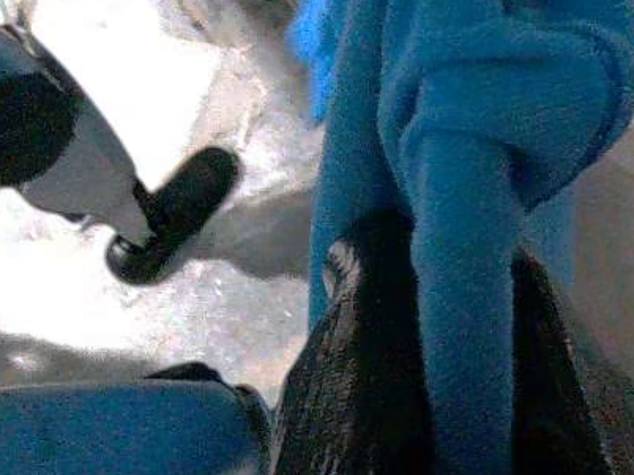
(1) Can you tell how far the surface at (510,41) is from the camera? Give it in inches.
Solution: Close to 2.6 in.
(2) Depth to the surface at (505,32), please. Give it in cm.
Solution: Looks like 6.7 cm.
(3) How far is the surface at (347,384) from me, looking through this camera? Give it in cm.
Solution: Close to 6.1 cm.
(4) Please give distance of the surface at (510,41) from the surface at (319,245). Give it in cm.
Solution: approx 4.7 cm
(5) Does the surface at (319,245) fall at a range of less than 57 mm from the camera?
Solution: Nope
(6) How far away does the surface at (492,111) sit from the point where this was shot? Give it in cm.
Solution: 6.4 cm, roughly.
